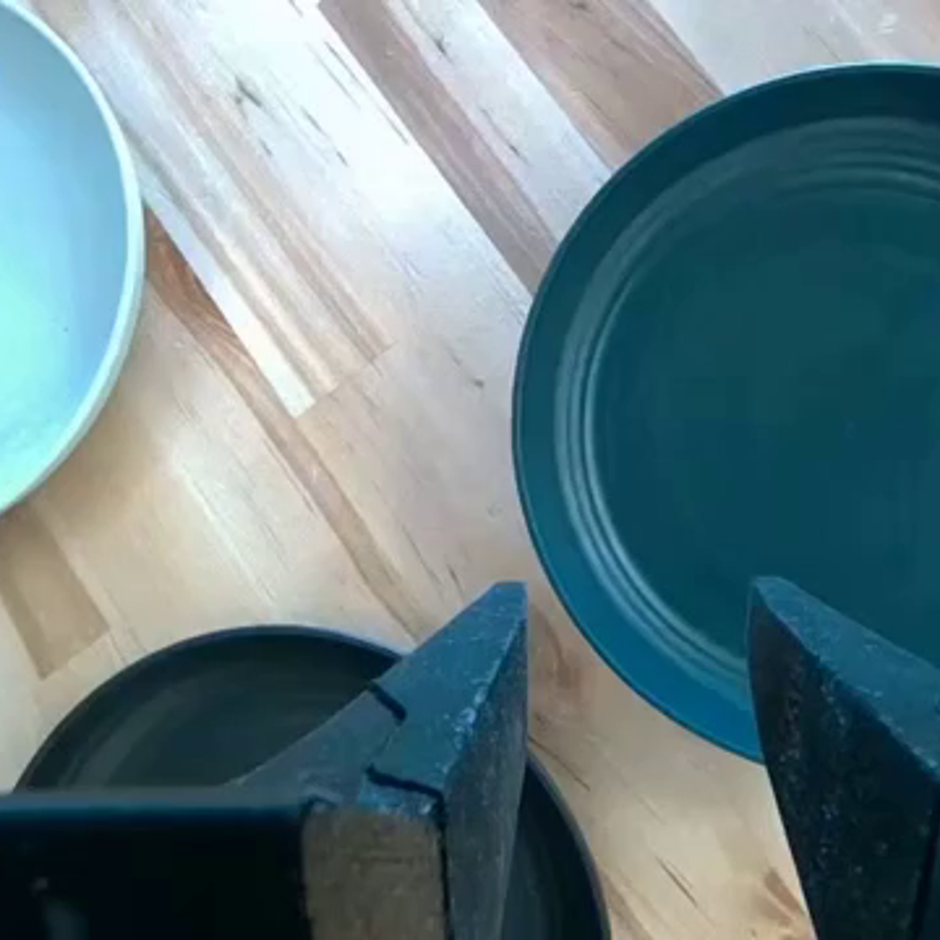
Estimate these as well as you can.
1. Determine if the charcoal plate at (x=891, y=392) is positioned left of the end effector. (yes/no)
no
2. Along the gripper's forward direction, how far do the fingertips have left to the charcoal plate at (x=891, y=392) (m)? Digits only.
0.147
